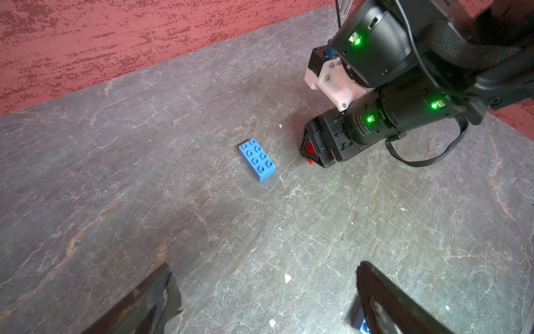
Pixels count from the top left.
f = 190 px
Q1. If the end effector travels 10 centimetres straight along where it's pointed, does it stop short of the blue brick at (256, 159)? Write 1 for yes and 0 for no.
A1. 1

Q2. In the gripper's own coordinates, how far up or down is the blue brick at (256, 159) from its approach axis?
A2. 4.0 centimetres down

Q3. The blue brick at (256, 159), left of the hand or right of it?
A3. left

